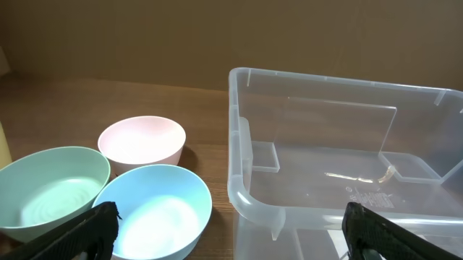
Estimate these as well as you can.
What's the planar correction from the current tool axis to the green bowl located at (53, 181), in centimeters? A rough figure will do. Left: 23 cm / down: 12 cm.
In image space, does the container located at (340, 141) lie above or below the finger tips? Above.
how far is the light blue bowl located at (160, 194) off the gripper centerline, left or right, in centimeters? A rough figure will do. Left: 9 cm.
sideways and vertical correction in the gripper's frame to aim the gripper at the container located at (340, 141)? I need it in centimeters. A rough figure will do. Right: 20 cm / down: 13 cm.
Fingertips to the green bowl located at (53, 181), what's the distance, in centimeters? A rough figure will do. Around 31 cm.
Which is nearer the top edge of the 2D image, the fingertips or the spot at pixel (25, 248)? The fingertips.
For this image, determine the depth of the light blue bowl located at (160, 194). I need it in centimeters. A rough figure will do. Around 30 cm.
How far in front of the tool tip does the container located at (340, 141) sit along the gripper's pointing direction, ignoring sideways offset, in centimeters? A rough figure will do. Around 30 cm.
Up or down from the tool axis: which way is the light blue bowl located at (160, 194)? Down.
